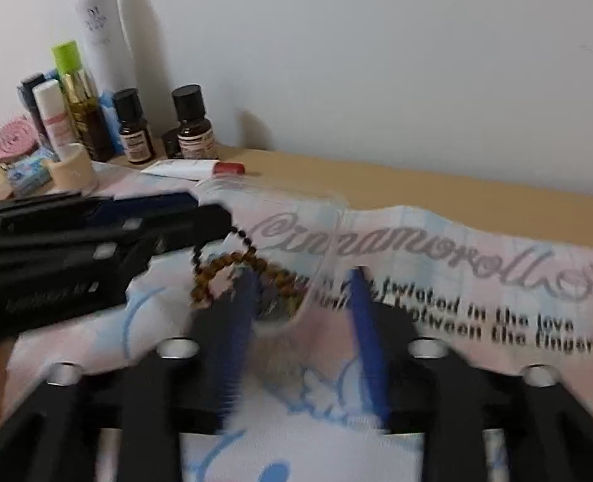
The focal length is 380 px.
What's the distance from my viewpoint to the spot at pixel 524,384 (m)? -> 0.067
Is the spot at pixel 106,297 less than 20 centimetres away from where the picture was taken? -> yes
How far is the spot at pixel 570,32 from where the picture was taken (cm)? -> 21.9
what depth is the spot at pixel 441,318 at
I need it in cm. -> 22.0
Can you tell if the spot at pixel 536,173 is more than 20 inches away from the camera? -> no
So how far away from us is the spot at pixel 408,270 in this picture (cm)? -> 23.9
